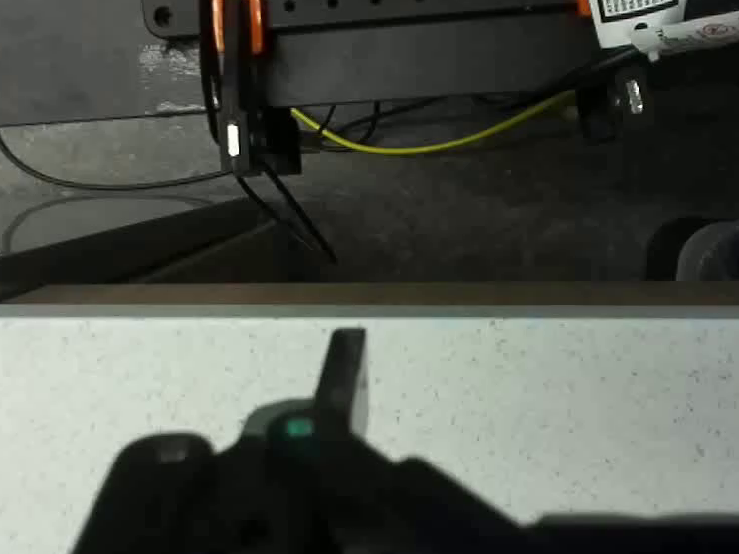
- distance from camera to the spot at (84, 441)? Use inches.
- 14.5 inches.
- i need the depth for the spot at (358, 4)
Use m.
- 0.427 meters.
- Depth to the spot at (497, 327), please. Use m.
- 0.334 meters.
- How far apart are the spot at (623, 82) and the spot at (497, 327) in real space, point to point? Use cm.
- 17.9 centimeters.
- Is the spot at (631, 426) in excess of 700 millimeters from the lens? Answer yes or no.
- No.
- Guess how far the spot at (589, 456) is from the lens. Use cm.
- 33.6 centimeters.
